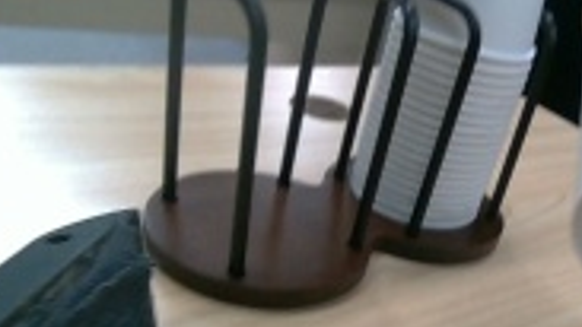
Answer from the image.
Would you say the spot at (278, 303) sits under 20 centimetres away from the camera? Return JSON.
=> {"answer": false}
Estimate the real-world distance between the spot at (332, 20) and the spot at (424, 242). [centimeters] Return JSON.
=> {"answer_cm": 165.2}
For this image, determine the depth of the spot at (236, 20). [centimeters] Return JSON.
=> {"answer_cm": 178.5}
depth check: the spot at (4, 230) vs the spot at (287, 17), which is farther
Return JSON.
=> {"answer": "spot at (287, 17)"}
